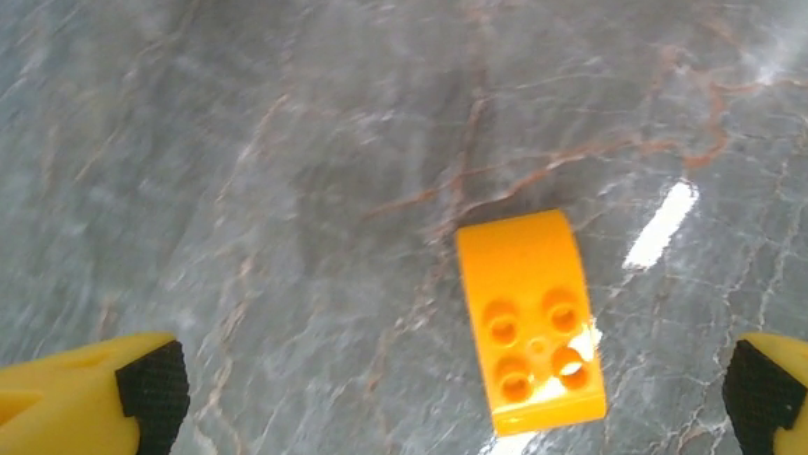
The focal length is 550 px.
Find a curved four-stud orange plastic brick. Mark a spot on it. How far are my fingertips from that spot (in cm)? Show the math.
Where the fingertips would meet: at (455, 358), depth: about 9.3 cm
Curved four-stud orange plastic brick: at (531, 319), depth: about 14.5 cm
Forward = object depth - fingertip depth = 14.5 - 9.3 = 5.2 cm
Right of the fingertips: about 2.1 cm
Down from the fingertips: about 0.9 cm
Straight-line distance = sqrt(forward^2 + right^2 + down^2) = sqrt(5.2^2 + 2.1^2 + 0.9^2) = 5.7 cm
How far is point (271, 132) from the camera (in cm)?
16.1
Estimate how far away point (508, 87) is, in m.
0.16
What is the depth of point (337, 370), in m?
0.17
